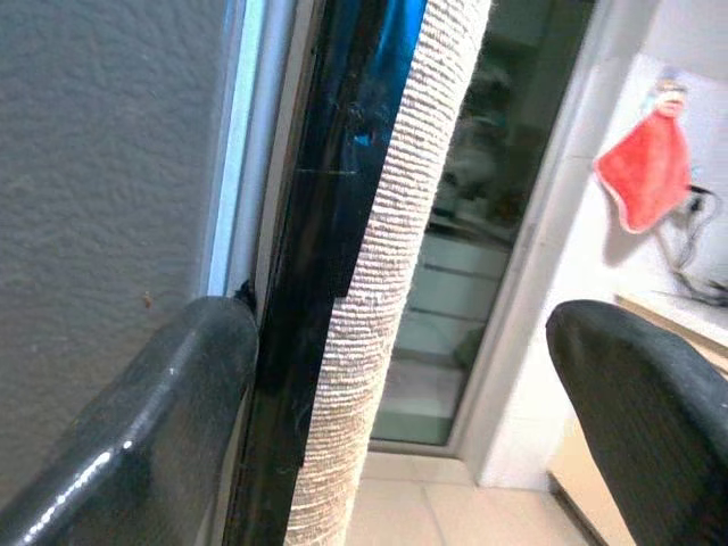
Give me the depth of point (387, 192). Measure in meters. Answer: 0.096 meters.
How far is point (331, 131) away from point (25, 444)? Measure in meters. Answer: Looks like 0.093 meters.
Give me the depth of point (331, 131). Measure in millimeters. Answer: 86 millimeters from the camera.
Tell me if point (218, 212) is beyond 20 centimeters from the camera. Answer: No
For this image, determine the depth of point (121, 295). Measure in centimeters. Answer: About 10.4 centimeters.
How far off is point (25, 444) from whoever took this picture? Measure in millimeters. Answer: The depth is 100 millimeters.
